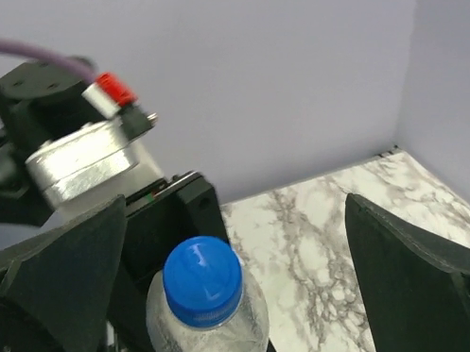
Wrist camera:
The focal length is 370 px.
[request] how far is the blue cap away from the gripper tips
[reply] about 0.029 m
